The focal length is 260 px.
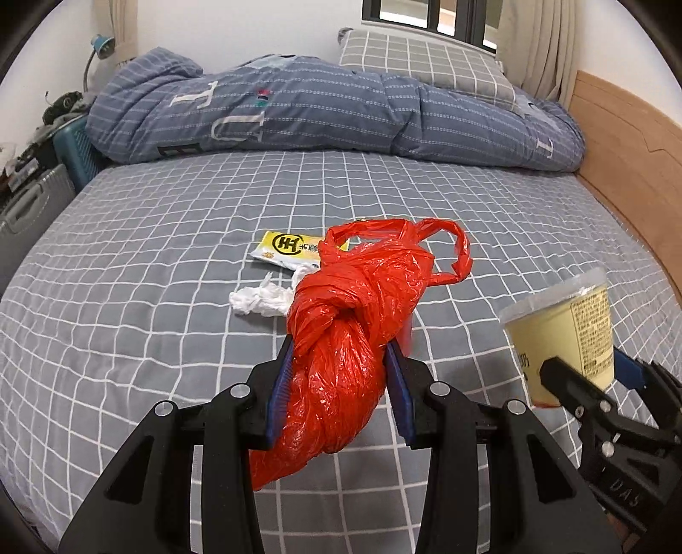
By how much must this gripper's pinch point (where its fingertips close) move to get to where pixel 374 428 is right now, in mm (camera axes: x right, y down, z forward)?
(30, 87, 58)

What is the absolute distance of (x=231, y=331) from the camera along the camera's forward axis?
0.24 metres

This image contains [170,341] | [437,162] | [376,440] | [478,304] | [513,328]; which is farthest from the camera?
[437,162]

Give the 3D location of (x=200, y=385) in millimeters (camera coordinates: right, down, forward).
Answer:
(-123, 94, 195)

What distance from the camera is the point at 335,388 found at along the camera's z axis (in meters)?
0.09

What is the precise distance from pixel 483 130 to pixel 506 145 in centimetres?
10.7

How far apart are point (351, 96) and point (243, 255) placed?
0.47 meters

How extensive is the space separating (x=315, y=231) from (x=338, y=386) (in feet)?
1.00

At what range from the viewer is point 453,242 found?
37.2 cm

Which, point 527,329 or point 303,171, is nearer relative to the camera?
point 527,329

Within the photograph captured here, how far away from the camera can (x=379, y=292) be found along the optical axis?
0.11 metres

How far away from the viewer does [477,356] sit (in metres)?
0.23

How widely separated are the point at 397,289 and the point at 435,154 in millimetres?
657

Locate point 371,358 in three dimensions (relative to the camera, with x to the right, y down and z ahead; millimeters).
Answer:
(13, 30, 97)

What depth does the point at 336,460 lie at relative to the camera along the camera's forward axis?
17.0 cm

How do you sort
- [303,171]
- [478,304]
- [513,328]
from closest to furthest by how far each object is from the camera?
[513,328] < [478,304] < [303,171]

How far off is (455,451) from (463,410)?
17 mm

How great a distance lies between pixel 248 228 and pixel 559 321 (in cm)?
38.1

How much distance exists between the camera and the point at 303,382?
9.4cm

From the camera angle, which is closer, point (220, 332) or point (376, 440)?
point (376, 440)

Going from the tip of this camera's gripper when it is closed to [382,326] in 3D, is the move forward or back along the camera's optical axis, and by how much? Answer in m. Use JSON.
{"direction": "back", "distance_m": 0.028}

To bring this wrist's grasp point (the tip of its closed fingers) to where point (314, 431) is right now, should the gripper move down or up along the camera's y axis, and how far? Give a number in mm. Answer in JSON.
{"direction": "down", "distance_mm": 20}

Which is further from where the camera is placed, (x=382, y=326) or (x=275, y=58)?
(x=275, y=58)

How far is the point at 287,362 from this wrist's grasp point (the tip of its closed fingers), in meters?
0.04

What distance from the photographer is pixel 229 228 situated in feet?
1.21

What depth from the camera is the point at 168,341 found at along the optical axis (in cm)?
22.5

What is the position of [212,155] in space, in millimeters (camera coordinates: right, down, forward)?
(-345, -343, 603)
